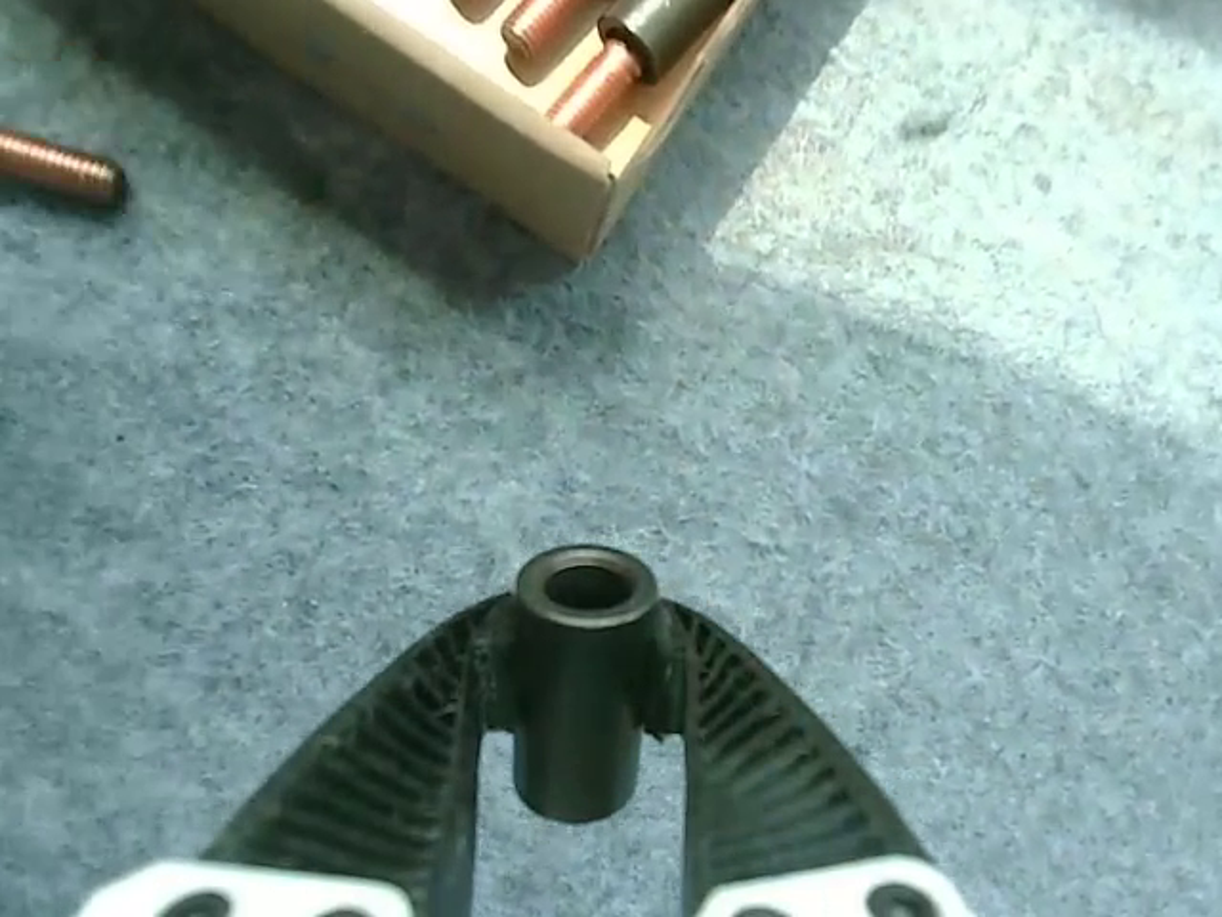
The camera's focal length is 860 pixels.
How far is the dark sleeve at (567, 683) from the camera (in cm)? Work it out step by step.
True size: about 2.4 cm
Endpoints: (489, 683), (680, 683)
Apparent size = 680 - 489 = 191 px
Distance = focal length * true size / apparent size = 860 * 2.4 / 191 = 10.8 cm
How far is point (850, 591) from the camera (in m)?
0.20
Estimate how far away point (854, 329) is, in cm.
20.2
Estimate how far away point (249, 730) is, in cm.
18.1
